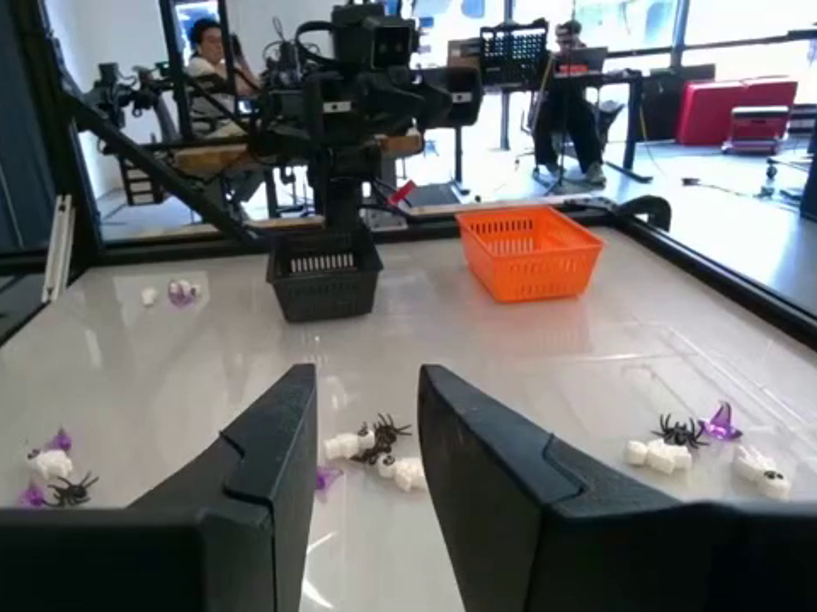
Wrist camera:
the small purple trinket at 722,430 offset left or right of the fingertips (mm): 241 to the right
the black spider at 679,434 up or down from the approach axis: down
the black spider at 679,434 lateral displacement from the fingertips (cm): 21 to the right
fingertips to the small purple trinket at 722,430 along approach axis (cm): 21
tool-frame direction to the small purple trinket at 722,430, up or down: down
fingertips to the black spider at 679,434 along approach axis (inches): 8
